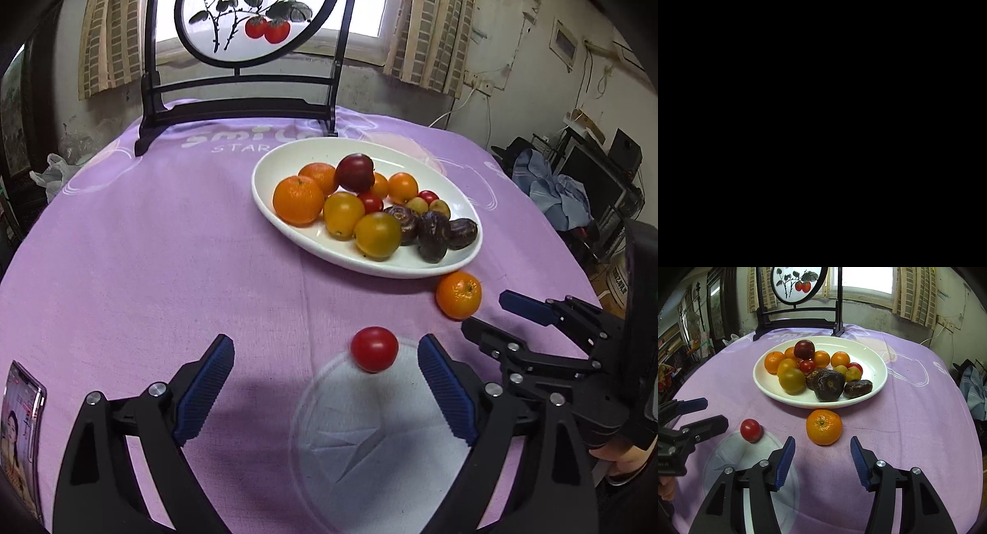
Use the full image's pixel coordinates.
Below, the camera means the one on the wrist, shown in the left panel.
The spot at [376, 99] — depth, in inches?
~35.5 inches
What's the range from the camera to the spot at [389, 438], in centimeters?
~13.2 centimeters
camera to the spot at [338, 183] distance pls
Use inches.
~9.2 inches
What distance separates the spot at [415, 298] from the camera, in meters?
~0.207 meters
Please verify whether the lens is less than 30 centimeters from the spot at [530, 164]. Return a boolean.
false
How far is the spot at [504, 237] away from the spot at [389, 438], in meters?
~0.307 meters
